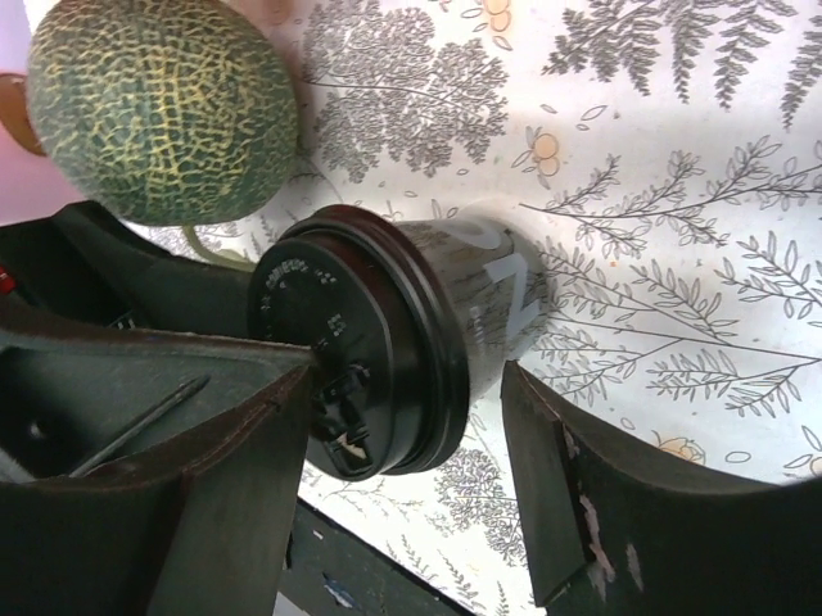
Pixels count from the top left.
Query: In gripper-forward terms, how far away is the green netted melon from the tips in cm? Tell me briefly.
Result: Roughly 11.2 cm ahead of the tips.
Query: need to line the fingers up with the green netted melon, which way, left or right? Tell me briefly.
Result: Looks like left.
